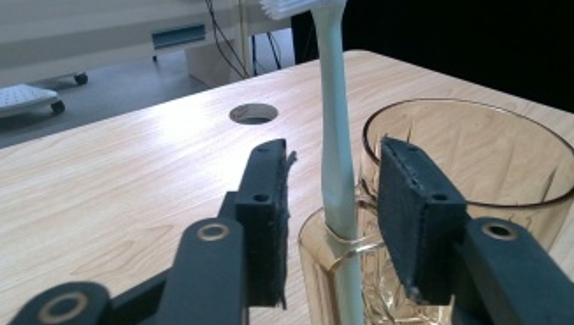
Operator: Give the 3D distance separating pixel <46, 248> and pixel <541, 44>. Roughly is fine.
Robot: 109 cm
Operator: does pixel <541, 44> sit closer to the lens than pixel <46, 248> does
Robot: Nope
Operator: Give the depth of pixel <148, 206> relative to the camera. Roughly is fine.
Robot: 27 cm
